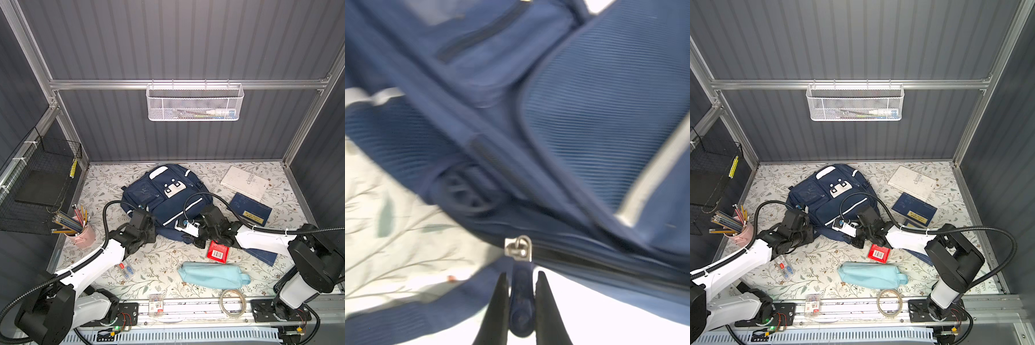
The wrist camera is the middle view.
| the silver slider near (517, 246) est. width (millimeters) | 13 |
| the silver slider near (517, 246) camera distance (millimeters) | 87 |
